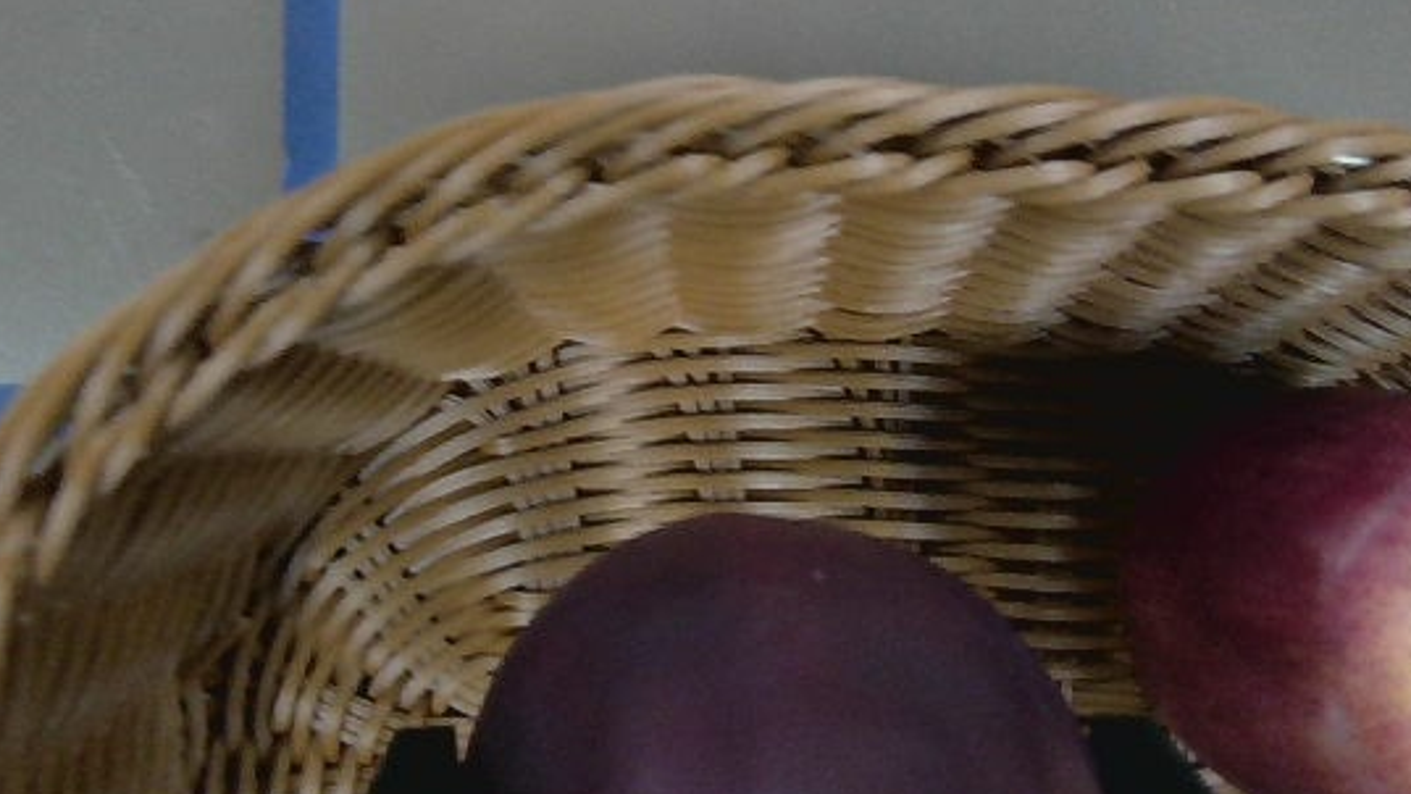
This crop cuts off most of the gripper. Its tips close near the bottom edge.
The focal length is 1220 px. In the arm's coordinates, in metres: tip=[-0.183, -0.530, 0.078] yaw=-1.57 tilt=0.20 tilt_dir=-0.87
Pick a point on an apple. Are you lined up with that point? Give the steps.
Apple: pixel (1317, 563)
Where the gripper would land: (767, 766)
Offset right in the image ≈ 0.086 m
Offset up in the image ≈ 0.020 m
Image right, in the arm's axes = (cos(yaw), sin(yaw)) = (cos(-1.57), sin(-1.57)) = (0.001, -1.000)
Image up, in the arm's axes = (-sin(yaw), cos(yaw)) = (1.000, 0.001)
Move = offset right × image right + offset up × image up = 0.086 × (0.001, -1.000) + 0.020 × (1.000, 0.001) = (0.020, -0.086) m
Goal = tip + move = (-0.183, -0.530) + (0.020, -0.086) = (-0.163, -0.616) m
Length of the move = √(0.020² + (-0.086)²) = 0.088 m
Lined up (within 0.02 m)? 0.088 ≥ 0.02, so no
